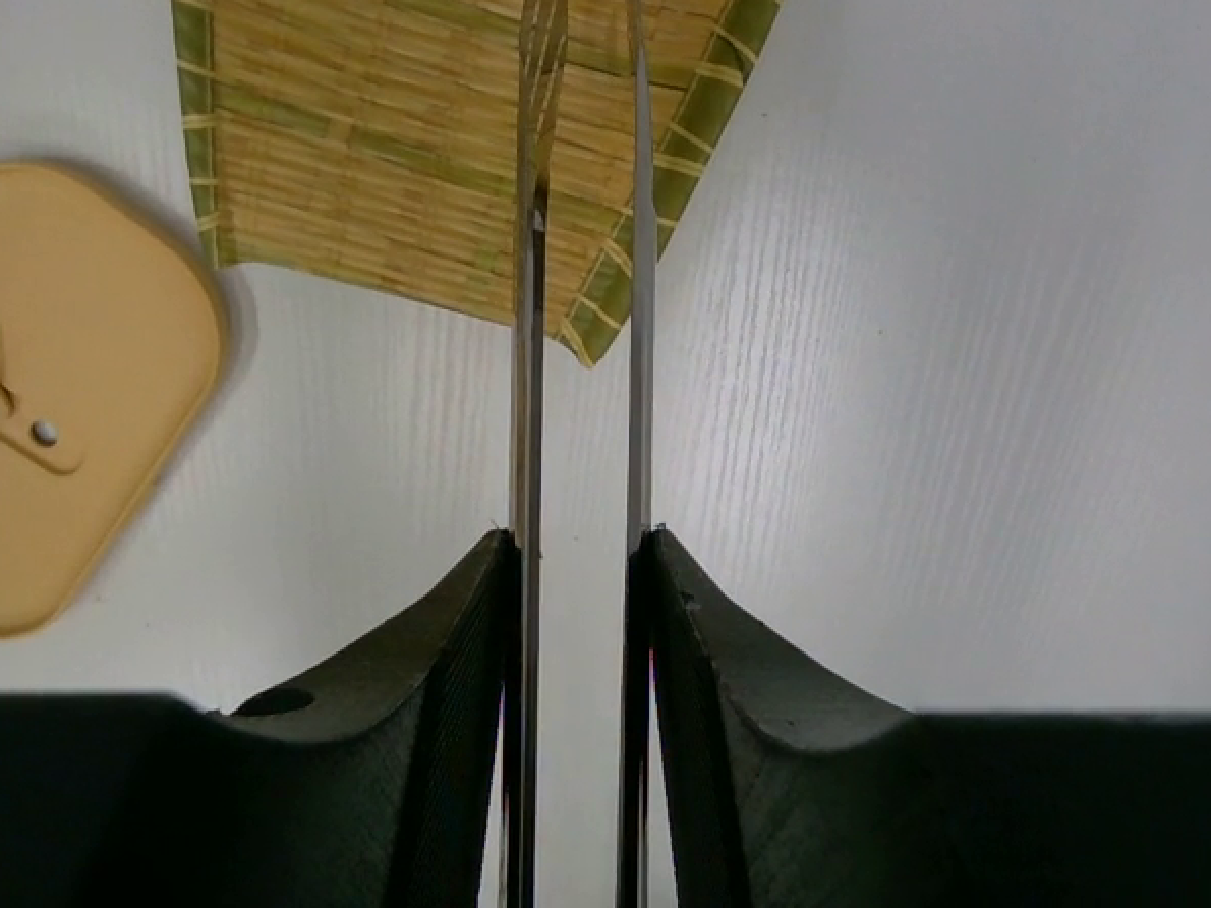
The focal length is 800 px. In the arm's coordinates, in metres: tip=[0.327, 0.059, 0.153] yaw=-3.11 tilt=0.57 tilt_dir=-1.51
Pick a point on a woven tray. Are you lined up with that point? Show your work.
Woven tray: at (349, 62)
Going straight down, the gripper lands at: (587, 371)
Error right in the image ≈ -0.072 m
Error up in the image ≈ 0.097 m
Image right, in the arm's axes = (cos(yaw), sin(yaw)) = (cos(-3.11), sin(-3.11)) = (-1.000, -0.032)
Image up, in the arm's axes = (-sin(yaw), cos(yaw)) = (0.032, -1.000)
Move = error right × image right + error up × image up = -0.072 × (-1.000, -0.032) + 0.097 × (0.032, -1.000) = (0.075, -0.095) m
Target = tip + move = (0.327, 0.059) + (0.075, -0.095) = (0.402, -0.036) m
Distance to move = √(0.075² + (-0.095)²) = 0.121 m
Lined up (within 0.02 m)? 0.121 ≥ 0.02, so no
